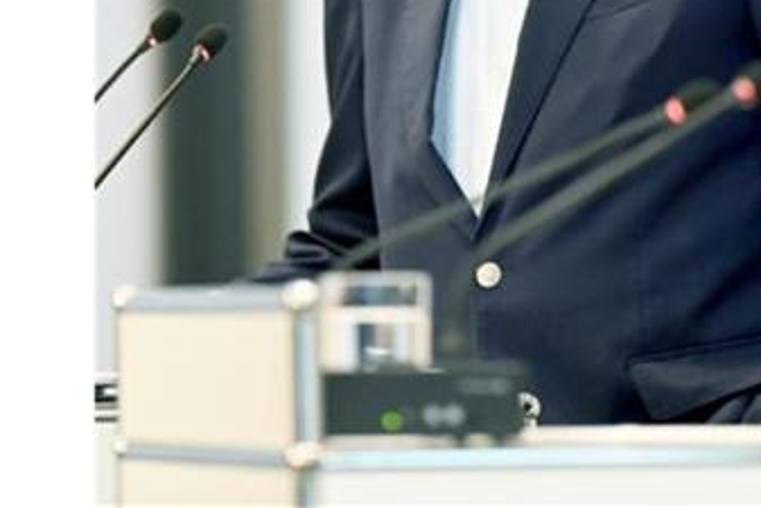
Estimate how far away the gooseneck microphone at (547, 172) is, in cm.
481.6
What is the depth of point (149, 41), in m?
5.729
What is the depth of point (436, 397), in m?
4.395
